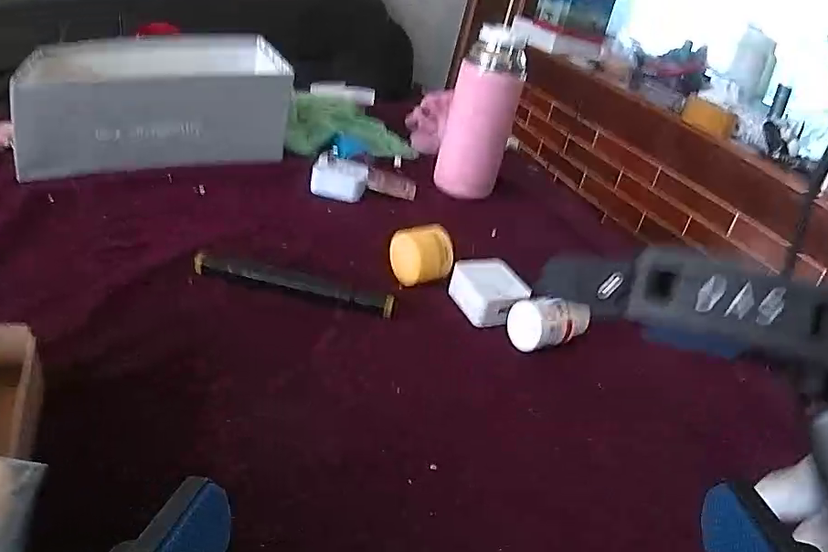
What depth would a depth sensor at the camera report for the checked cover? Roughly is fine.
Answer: Can't see any checked cover.
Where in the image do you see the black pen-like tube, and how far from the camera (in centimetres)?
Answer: (x=294, y=282), 36cm
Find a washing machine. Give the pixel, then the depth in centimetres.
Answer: Not in frame.
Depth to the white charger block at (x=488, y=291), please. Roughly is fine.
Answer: 39cm.
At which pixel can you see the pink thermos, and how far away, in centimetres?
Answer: (x=482, y=127), 53cm
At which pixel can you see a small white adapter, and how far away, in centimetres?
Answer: (x=337, y=177), 49cm
